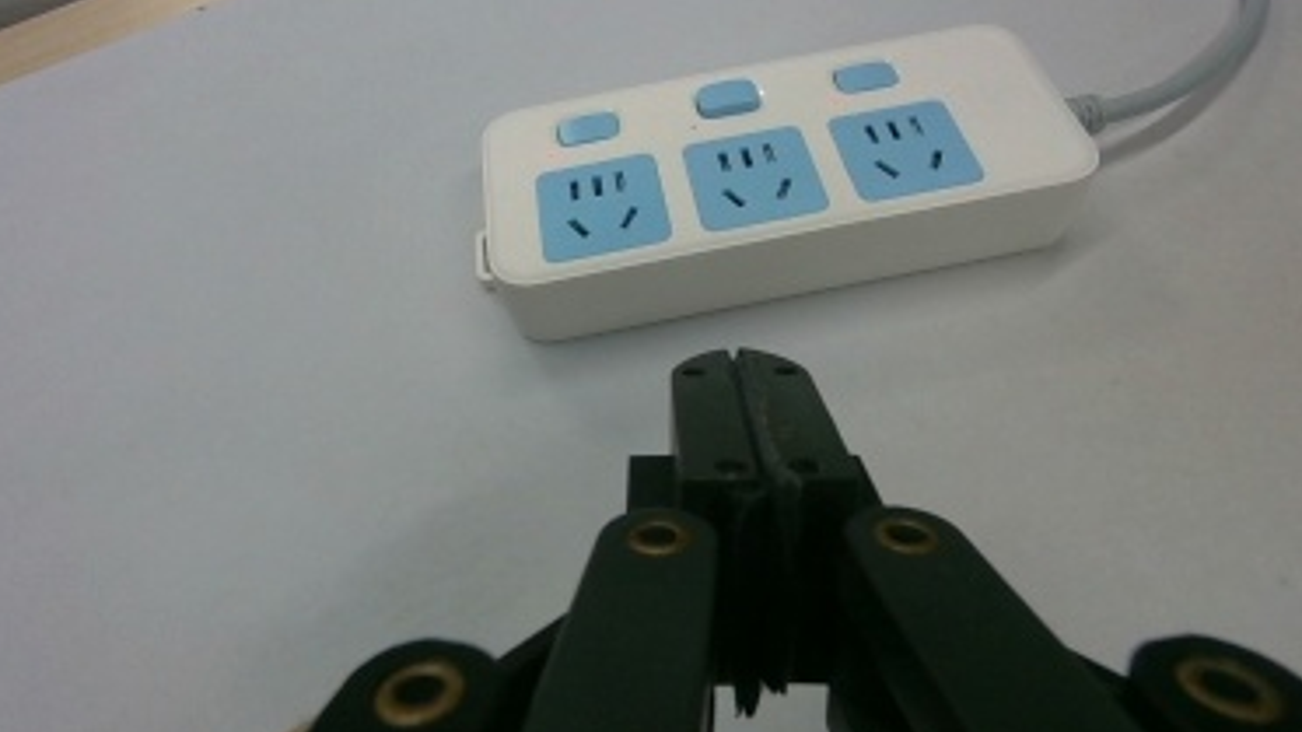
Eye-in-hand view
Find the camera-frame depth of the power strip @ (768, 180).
Its depth is about 20.6cm.

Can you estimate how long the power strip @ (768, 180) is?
About 17.0cm, I think.

